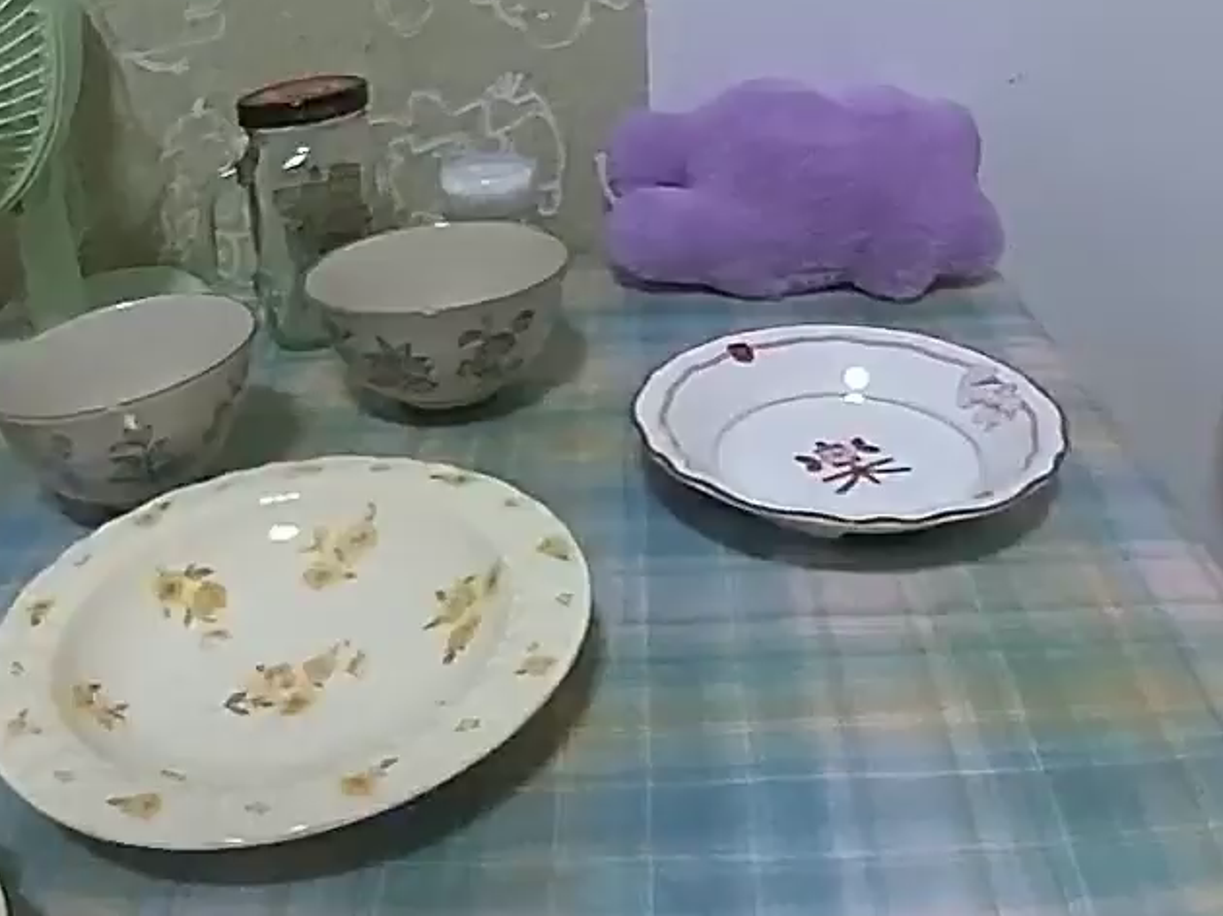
- Can you estimate how long the purple plush toy is?
(A) 320 mm (B) 218 mm
- B
- The pink-flowered plate located at 800,424 — depth?
(A) 844 mm (B) 528 mm
- B
- Determine whether the yellow-flowered plate located at 272,651 or the large bowl located at 412,327 is closer to the camera.
(A) the large bowl (B) the yellow-flowered plate
- B
- the large bowl located at 412,327, width
(A) 216 mm (B) 100 mm
- B
